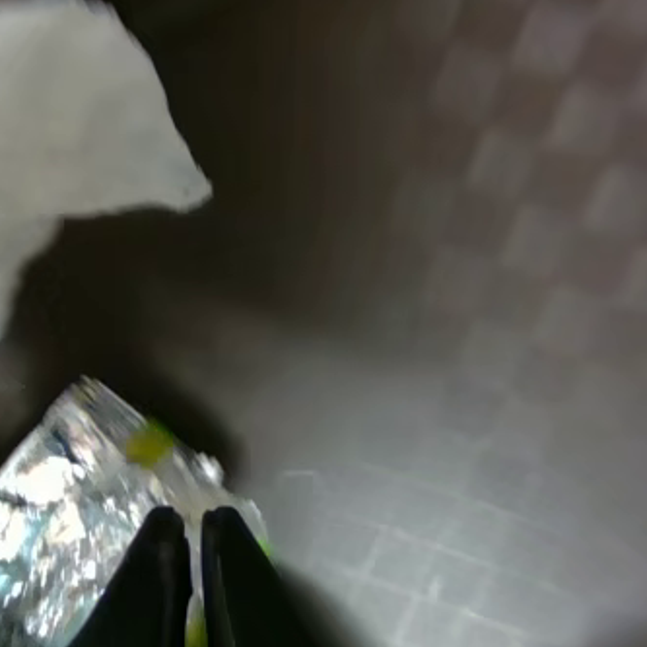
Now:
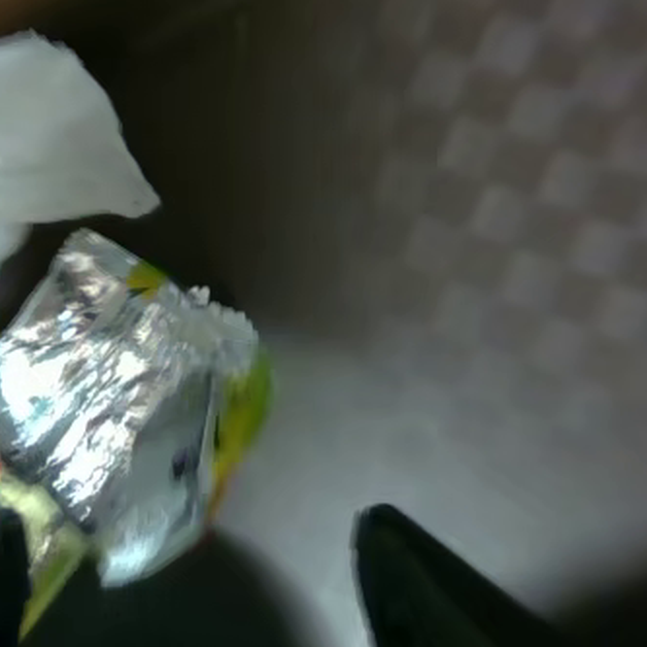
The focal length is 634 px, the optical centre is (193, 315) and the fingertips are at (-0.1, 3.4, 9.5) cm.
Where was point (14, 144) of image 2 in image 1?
[42, 126]
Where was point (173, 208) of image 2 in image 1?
[224, 195]
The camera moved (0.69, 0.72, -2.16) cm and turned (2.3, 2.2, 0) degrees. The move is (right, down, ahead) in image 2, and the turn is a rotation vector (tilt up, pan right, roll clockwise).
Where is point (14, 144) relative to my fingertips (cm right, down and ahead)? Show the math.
In image 1: (42, 126)
Lens distortion: small
Corrected for the turn = (42, 126) rotated by (-2.3, -2.2, 0) degrees = (18, 152)
Parallax in y = 152 - 144 = 8 px, too small to triangulate
Depth ≈ 13.5 cm
Right of the camera = (x - centre x) · depth / focal length = (14 - 193) · 13.5 / 634 = -3.8 cm
Down from the camera = (y - centre y) · depth / focal length = (144 - 315) · 13.5 / 634 = -3.6 cm
Offset = (right, down, depth) - fingertips = (-3.8, -3.6, 13.5) - (-0.1, 3.4, 9.5) = (-3.7, -7.0, 4.0) cm
Between the fingers? no
